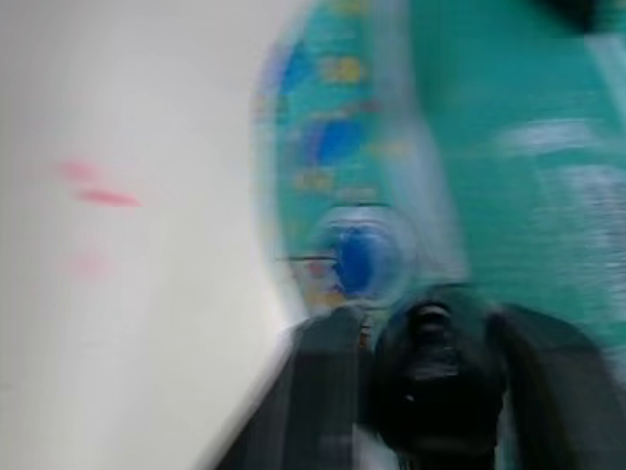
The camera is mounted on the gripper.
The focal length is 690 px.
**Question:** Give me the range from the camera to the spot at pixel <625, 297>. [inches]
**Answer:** 5.1 inches

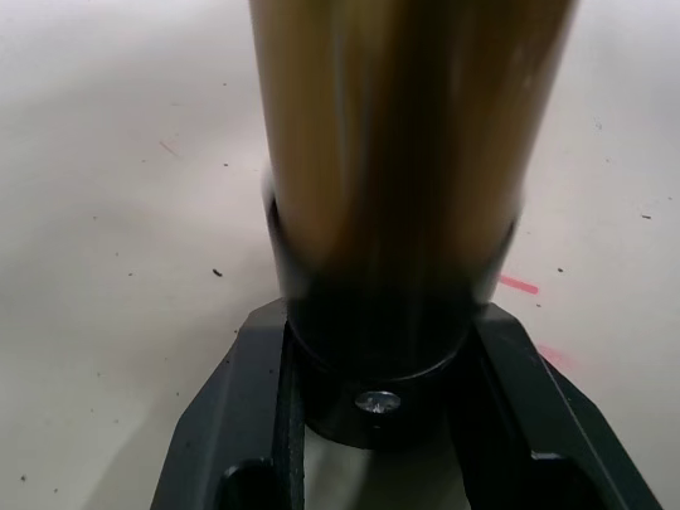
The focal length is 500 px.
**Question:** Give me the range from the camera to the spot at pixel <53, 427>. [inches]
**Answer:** 3.5 inches

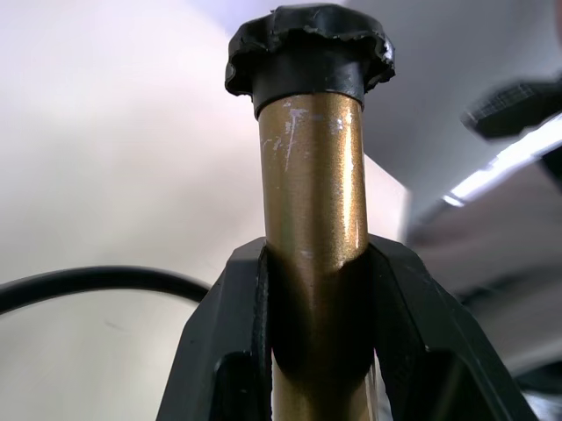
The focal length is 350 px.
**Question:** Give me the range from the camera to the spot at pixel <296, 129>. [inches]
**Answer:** 3.1 inches

